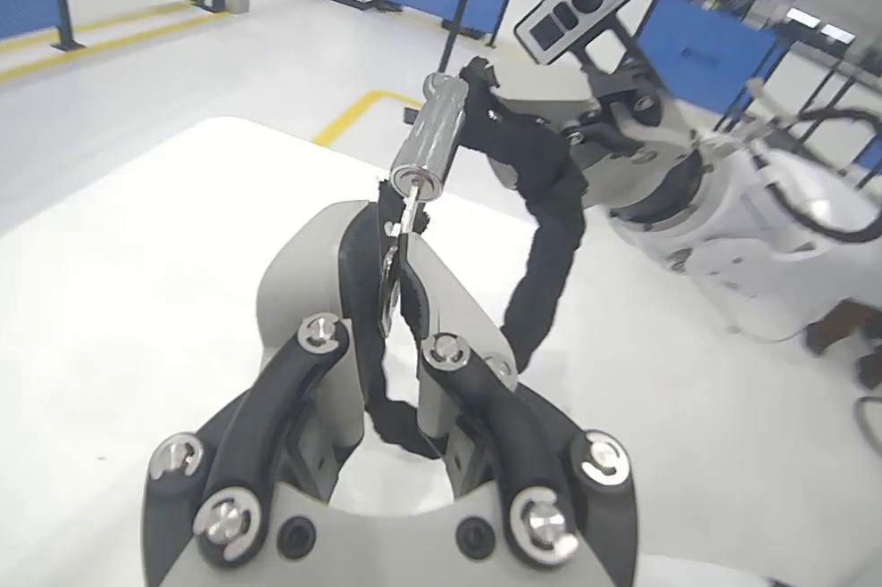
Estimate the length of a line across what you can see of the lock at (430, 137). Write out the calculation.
True span ≈ 1.6 cm
Opposite edges: (410, 130), (456, 147)
Span in pixels = sqrt((456 - 410)^2 + (147 - 130)^2) = 49 px
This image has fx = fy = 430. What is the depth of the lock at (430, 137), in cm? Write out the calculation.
Depth = focal length * true span / span in pixels = 430 * 1.6 / 49 = 14.0 cm
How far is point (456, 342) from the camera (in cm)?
9.0
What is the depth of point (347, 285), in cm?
10.7
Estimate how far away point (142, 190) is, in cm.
51.7
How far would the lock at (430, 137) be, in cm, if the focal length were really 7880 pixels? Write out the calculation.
Depth = focal length * true span / span in pixels = 7880 * 1.6 / 49 = 257.3 cm
